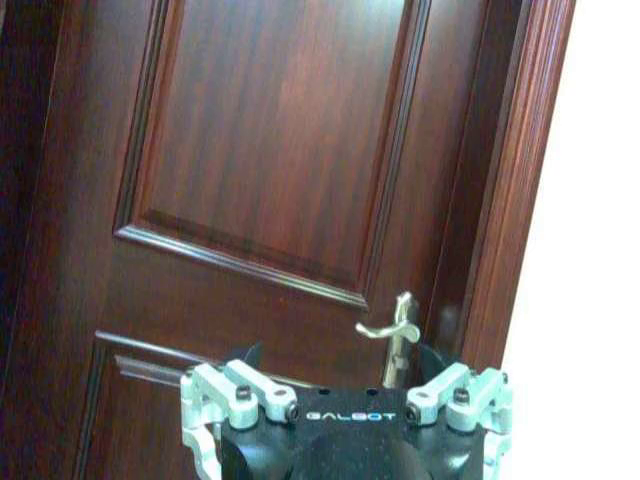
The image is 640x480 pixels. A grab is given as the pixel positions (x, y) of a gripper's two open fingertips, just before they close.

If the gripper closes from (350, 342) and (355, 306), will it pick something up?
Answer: No

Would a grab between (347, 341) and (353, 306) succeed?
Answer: No

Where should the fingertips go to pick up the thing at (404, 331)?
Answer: [[380, 340], [381, 314]]

